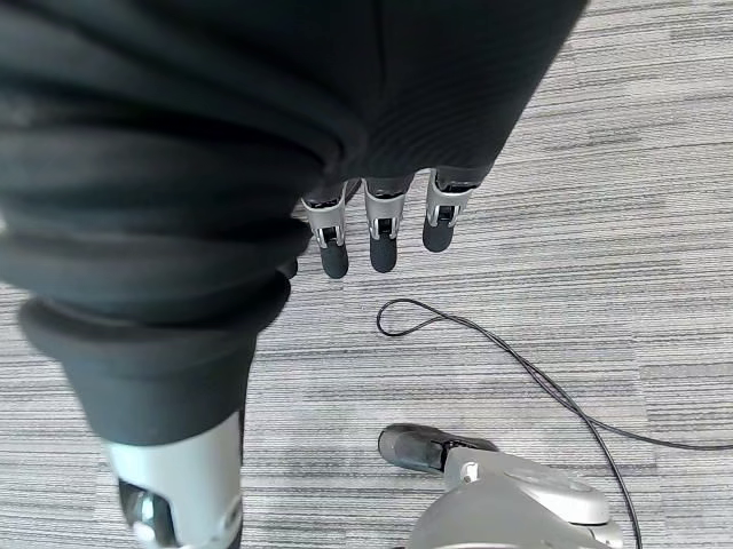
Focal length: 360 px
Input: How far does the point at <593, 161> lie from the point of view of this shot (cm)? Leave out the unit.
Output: 62.8
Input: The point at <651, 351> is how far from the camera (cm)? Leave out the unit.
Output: 56.9
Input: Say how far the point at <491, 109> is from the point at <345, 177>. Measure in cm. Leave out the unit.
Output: 4.1
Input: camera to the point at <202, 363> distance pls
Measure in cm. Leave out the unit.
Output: 5.0
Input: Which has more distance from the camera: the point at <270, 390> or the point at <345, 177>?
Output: point at <270, 390>
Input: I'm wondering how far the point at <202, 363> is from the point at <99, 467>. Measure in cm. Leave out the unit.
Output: 83.5
